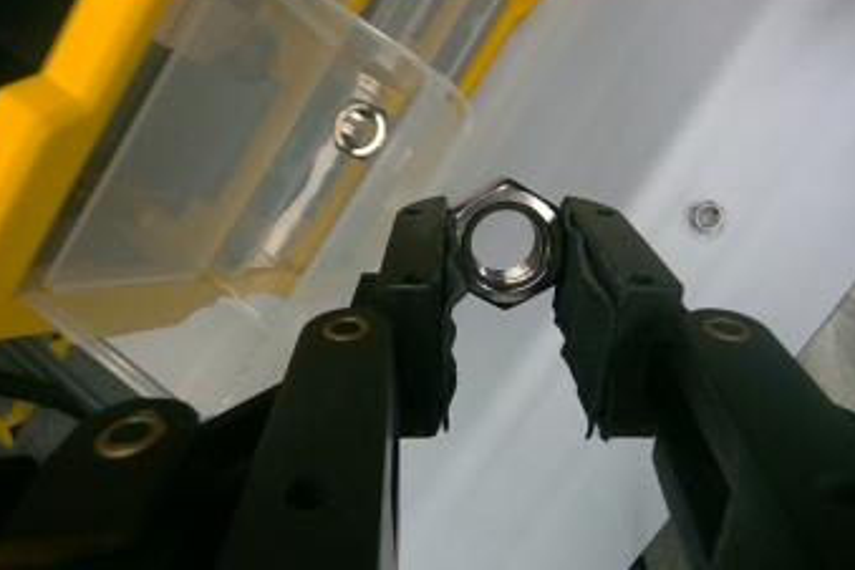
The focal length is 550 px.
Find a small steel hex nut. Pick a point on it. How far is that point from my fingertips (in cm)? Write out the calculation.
Where the fingertips would meet: at (515, 277), depth ~ 11.2 cm
Small steel hex nut: at (513, 286), depth ~ 11.1 cm
Forward = object depth - fingertip depth = 11.1 - 11.2 = -0.1 cm
Right of the fingertips ~ -0.1 cm
Down from the fingertips ~ 0.2 cm
Straight-line distance = sqrt(forward**2 + right**2 + down**2) = sqrt((-0.1)**2 + (-0.1)**2 + 0.2**2) = 0.2 cm
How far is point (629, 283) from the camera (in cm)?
8.2
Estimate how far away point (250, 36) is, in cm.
17.5
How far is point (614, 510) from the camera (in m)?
0.42
